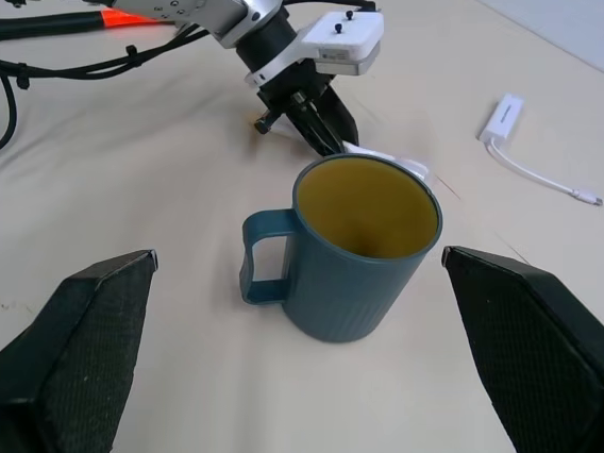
* **the spot at <474, 166> range from camera:** 16.6 inches
* **the spot at <576, 220> range from camera:** 15.3 inches
* **the spot at <306, 264> range from camera:** 9.0 inches
* **the spot at <5, 187> range from camera:** 12.7 inches
* **the spot at <398, 195> range from camera:** 10.0 inches
* **the spot at <269, 116> range from camera:** 14.1 inches
* **the spot at <204, 127> camera range:** 15.8 inches
